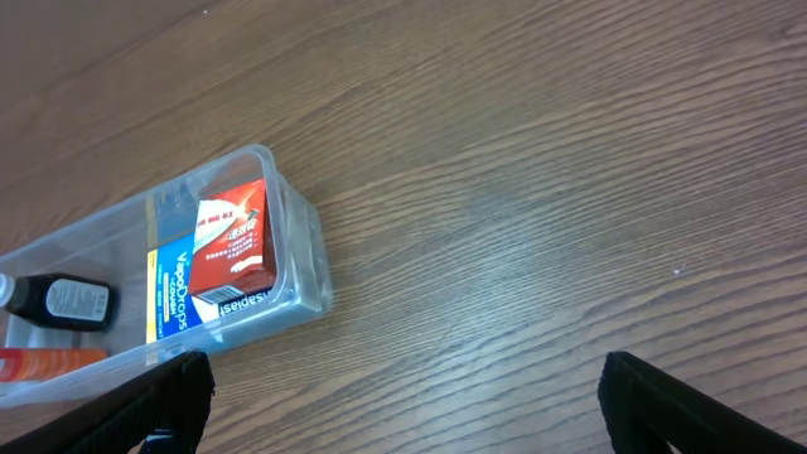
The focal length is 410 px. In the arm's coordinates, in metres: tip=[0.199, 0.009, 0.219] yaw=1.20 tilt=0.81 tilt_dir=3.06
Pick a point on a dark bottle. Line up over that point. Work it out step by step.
Dark bottle: pixel (63, 302)
Where the gripper would land: (488, 371)
Gap right in the image ≈ -0.391 m
Gap up in the image ≈ 0.057 m
Image right, in the arm's axes = (cos(yaw), sin(yaw)) = (cos(1.20), sin(1.20)) = (0.362, 0.932)
Image up, in the arm's axes = (-sin(yaw), cos(yaw)) = (-0.932, 0.362)
Move = gap right · image right + gap up · image up = -0.391 · (0.362, 0.932) + 0.057 · (-0.932, 0.362) = (-0.195, -0.344) m
New position = tip + move = (0.199, 0.009) + (-0.195, -0.344) = (0.004, -0.335) m
Length of the move = √((-0.195)² + (-0.344)²) = 0.395 m
Already lined up (within 0.02 m)? 0.395 ≥ 0.02, so no
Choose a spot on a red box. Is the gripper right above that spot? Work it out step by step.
Red box: pixel (233, 270)
Where the gripper would land: (488, 371)
Gap right in the image ≈ -0.179 m
Gap up in the image ≈ 0.070 m
Image right, in the arm's axes = (cos(yaw), sin(yaw)) = (cos(1.20), sin(1.20)) = (0.362, 0.932)
Image up, in the arm's axes = (-sin(yaw), cos(yaw)) = (-0.932, 0.362)
Move = gap right · image right + gap up · image up = -0.179 · (0.362, 0.932) + 0.070 · (-0.932, 0.362) = (-0.130, -0.141) m
New position = tip + move = (0.199, 0.009) + (-0.130, -0.141) = (0.069, -0.132) m
Length of the move = √((-0.130)² + (-0.141)²) = 0.192 m
Lined up (within 0.02 m)? 0.192 ≥ 0.02, so no
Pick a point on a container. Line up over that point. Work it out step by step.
Container: pixel (98, 247)
Where the gripper would land: (488, 371)
Gap right in the image ≈ -0.353 m
Gap up in the image ≈ 0.106 m
Image right, in the arm's axes = (cos(yaw), sin(yaw)) = (cos(1.20), sin(1.20)) = (0.362, 0.932)
Image up, in the arm's axes = (-sin(yaw), cos(yaw)) = (-0.932, 0.362)
Move = gap right · image right + gap up · image up = -0.353 · (0.362, 0.932) + 0.106 · (-0.932, 0.362) = (-0.227, -0.291) m
New position = tip + move = (0.199, 0.009) + (-0.227, -0.291) = (-0.028, -0.282) m
Length of the move = √((-0.227)² + (-0.291)²) = 0.369 m
Already lined up (within 0.02 m)? 0.369 ≥ 0.02, so no
